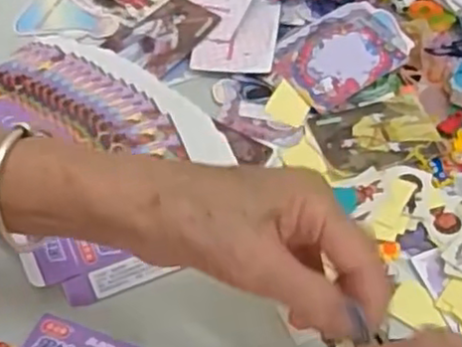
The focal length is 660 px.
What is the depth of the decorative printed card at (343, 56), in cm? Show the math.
Edge pixels: (292, 85), (395, 16)
Actual size ≈ 9.8 cm
Size in pixels = √((395 − 292)² + (85 − 16)²) = 124 px
Distance from the camera = focal length × actual size / size in pixels = 660 × 9.8 / 124 = 52.2 cm
